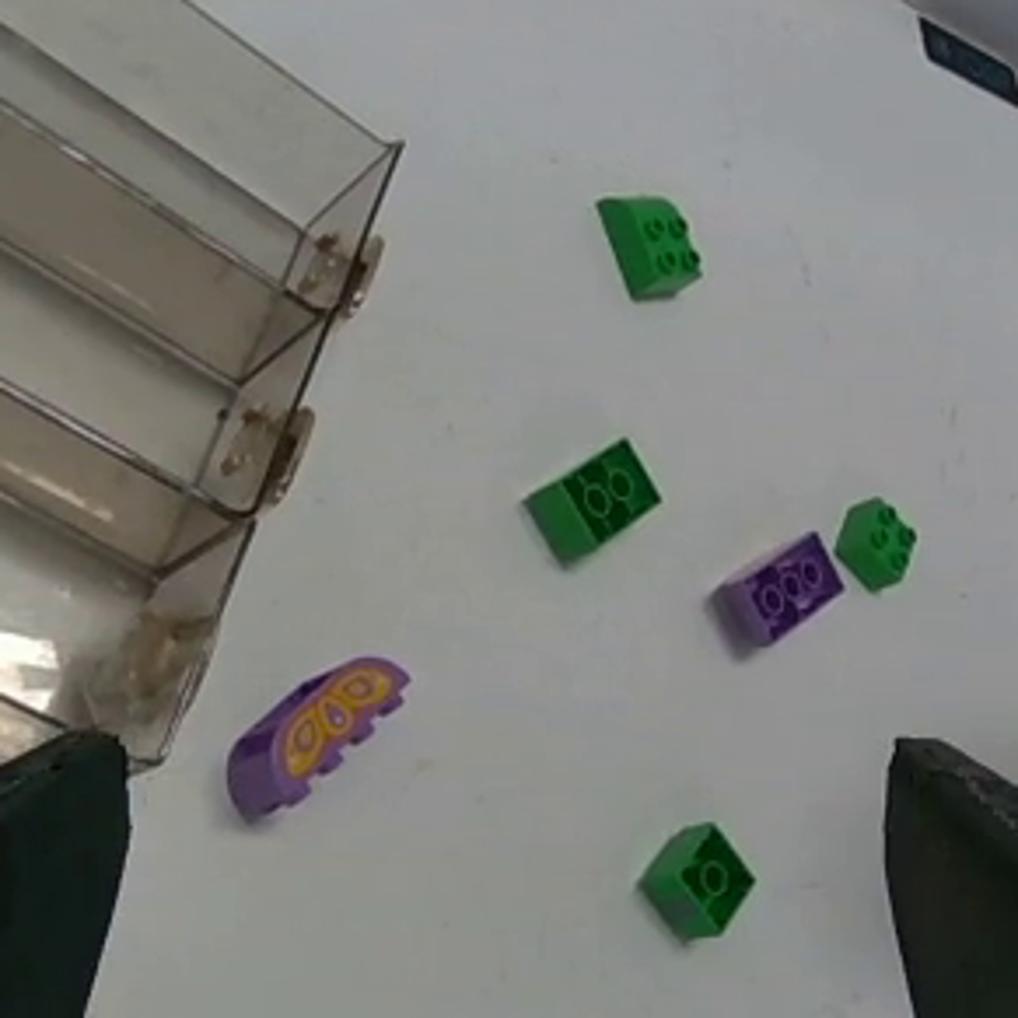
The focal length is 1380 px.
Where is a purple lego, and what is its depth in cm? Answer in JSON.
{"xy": [330, 711], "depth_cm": 43.6}
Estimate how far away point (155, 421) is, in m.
0.461
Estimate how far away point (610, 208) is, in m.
0.625
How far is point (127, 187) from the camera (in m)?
0.476
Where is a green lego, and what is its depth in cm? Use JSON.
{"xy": [648, 232], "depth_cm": 62.0}
